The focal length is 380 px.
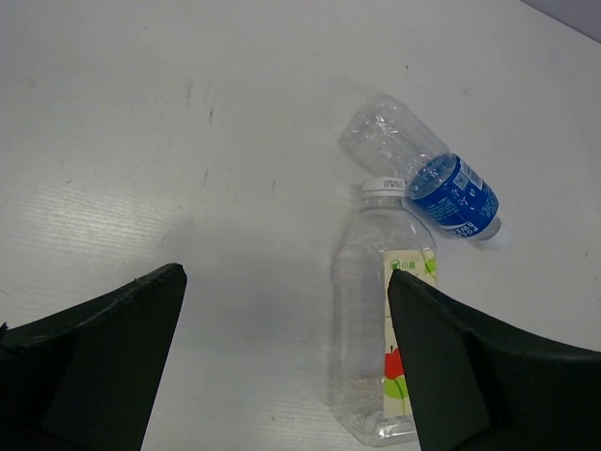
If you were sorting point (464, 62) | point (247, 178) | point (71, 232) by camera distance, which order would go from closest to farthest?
1. point (71, 232)
2. point (247, 178)
3. point (464, 62)

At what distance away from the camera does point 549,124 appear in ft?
1.590

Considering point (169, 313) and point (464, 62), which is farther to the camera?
point (464, 62)

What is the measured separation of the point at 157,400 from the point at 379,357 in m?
0.192

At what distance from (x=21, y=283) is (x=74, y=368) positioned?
10.79 inches

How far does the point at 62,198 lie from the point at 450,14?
451 millimetres

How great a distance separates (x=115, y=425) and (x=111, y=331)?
0.99 inches

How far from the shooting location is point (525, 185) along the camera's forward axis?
46.7 cm

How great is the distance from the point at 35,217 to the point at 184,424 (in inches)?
8.33

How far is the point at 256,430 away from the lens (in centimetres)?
34.6

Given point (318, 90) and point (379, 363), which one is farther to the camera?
point (318, 90)

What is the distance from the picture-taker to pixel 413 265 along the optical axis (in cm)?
31.7

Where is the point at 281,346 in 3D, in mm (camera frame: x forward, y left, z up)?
(357, 18, -114)

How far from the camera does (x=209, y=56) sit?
34.8 cm

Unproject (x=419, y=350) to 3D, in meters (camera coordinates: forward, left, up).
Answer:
(0.112, -0.036, -0.037)

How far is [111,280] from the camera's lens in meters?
0.313

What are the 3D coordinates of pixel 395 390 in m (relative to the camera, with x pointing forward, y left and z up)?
(0.306, -0.078, -0.135)

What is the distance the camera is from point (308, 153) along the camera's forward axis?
375 mm

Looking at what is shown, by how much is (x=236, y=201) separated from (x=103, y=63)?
0.160 metres

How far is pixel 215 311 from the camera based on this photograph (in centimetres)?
33.9

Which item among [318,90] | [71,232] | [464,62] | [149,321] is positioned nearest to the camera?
[149,321]

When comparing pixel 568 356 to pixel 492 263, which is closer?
pixel 568 356

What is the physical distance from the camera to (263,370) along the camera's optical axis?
1.150 feet
